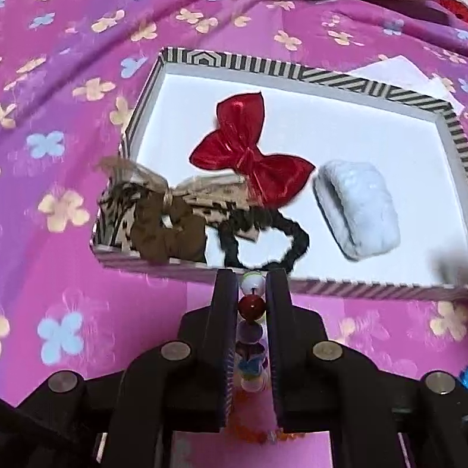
**Question:** To wedge a folded napkin into the gap between the white fluffy scrunchie at column 353, row 196 and the black scrunchie at column 251, row 217, which side of the white fluffy scrunchie at column 353, row 196 should it go against, from the camera's view: left or right?
**Answer:** left

**Question:** Between the white fluffy scrunchie at column 353, row 196 and the red satin bow, which has the smaller pixel column number, counting from the image's left edge: the white fluffy scrunchie at column 353, row 196 or the red satin bow?
**Answer:** the red satin bow

